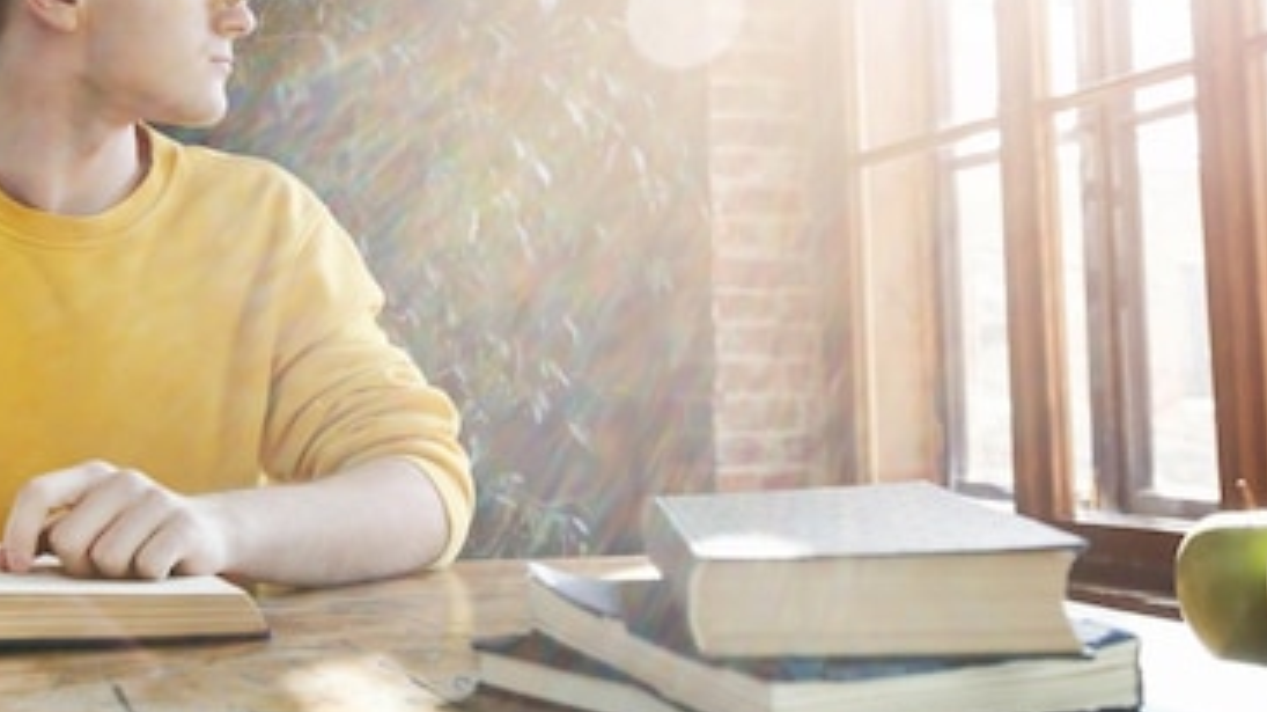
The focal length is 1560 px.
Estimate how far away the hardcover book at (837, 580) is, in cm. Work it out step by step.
Endpoints: (647, 544), (1085, 544)
Physical size ≈ 17.1 cm
Apparent size = 1085 − 647 = 438 px
Depth = focal length × physical size ÷ apparent size = 1560 × 17.1 ÷ 438 = 60.9 cm
